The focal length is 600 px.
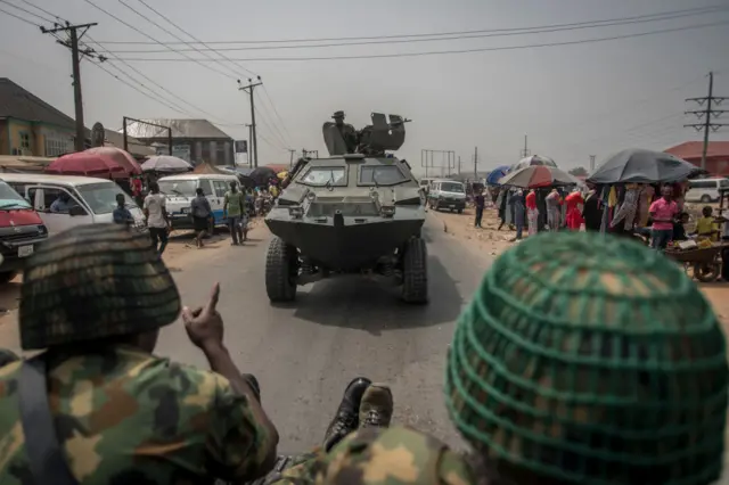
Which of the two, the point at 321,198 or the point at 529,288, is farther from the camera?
the point at 321,198

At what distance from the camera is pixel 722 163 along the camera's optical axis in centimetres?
5150

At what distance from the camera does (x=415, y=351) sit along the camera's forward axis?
5.20m

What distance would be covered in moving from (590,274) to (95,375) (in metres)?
1.03

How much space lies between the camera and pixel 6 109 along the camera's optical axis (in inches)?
1140

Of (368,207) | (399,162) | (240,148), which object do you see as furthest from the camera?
(240,148)

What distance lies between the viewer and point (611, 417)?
0.82m

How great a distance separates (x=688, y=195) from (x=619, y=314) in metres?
36.9

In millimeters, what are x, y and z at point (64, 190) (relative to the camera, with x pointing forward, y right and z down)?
(10422, -5224, -902)

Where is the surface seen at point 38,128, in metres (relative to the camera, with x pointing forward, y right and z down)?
(30.39, -16.56, -5.81)

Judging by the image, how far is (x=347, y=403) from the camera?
262 centimetres

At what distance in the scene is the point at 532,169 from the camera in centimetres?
1420

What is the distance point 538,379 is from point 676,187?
10.1 meters

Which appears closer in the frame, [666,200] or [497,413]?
[497,413]

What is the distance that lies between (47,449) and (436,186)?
2685 centimetres

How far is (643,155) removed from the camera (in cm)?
909

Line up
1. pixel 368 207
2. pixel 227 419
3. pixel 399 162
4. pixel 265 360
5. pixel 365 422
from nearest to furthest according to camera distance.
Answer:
pixel 227 419 < pixel 365 422 < pixel 265 360 < pixel 368 207 < pixel 399 162

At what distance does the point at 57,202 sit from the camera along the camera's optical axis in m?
10.3

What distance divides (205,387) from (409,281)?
16.9 ft

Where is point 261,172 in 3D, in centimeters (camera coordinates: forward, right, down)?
(3156, -543, -369)

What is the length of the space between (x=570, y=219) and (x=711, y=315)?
11.7m

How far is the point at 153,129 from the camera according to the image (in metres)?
57.9

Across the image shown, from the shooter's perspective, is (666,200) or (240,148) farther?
(240,148)
